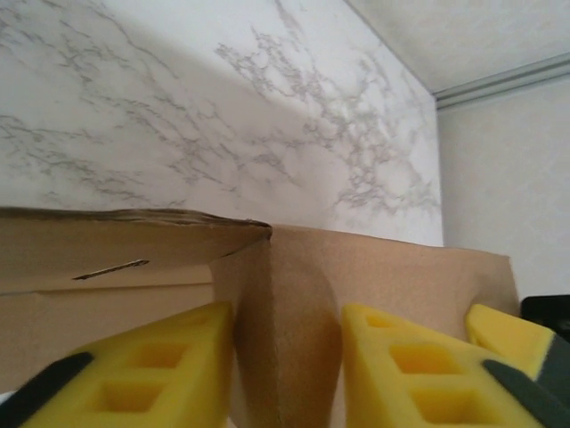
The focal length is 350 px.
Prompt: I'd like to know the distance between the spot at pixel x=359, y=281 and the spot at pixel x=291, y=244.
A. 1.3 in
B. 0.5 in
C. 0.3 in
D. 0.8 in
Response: A. 1.3 in

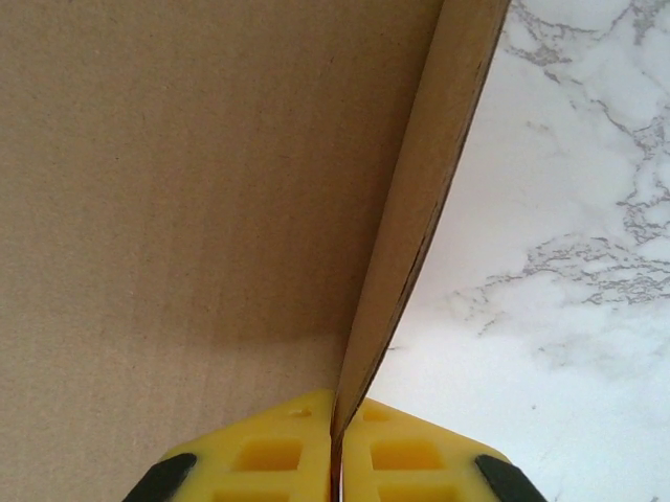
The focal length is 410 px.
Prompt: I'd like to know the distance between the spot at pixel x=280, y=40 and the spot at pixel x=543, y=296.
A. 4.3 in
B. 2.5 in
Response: A. 4.3 in

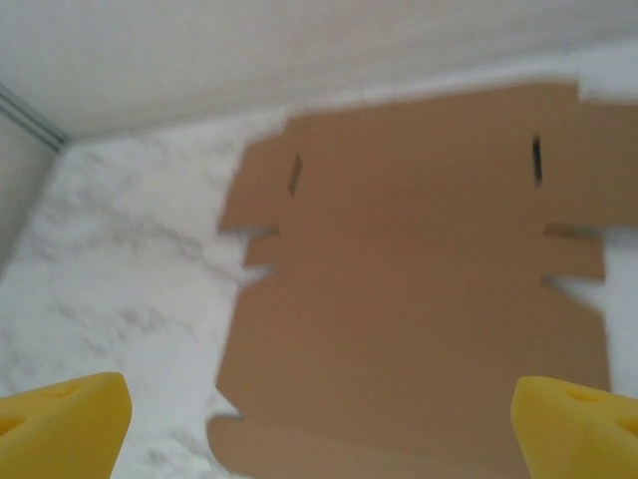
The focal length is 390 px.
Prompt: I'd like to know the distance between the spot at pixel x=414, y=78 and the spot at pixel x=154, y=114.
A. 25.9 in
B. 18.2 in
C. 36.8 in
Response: B. 18.2 in

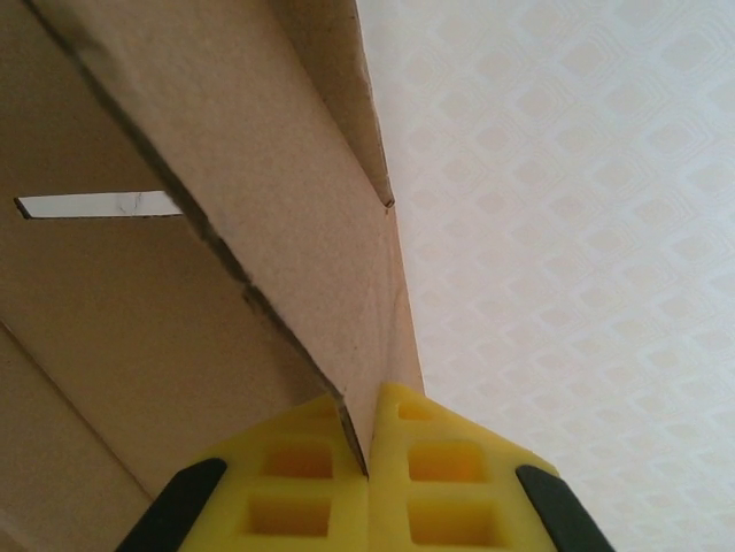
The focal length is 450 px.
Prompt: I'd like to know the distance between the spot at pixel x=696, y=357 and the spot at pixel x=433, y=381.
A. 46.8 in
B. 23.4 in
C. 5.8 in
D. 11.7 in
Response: D. 11.7 in

